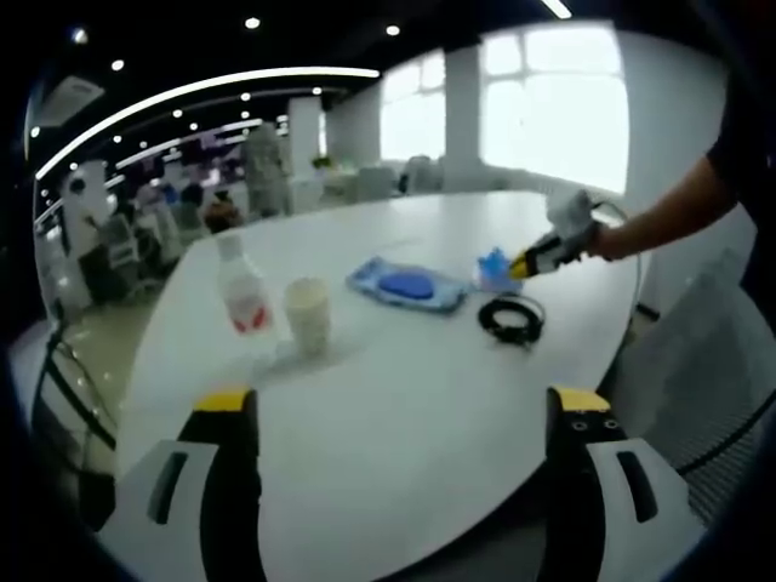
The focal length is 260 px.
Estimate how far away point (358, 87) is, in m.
4.263
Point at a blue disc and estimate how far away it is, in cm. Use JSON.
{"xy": [414, 285], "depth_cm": 46.3}
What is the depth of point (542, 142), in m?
2.007
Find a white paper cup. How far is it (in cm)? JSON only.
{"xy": [306, 302], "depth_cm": 29.2}
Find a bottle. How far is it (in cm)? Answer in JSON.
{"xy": [240, 281], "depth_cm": 24.3}
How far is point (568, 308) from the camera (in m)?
0.405
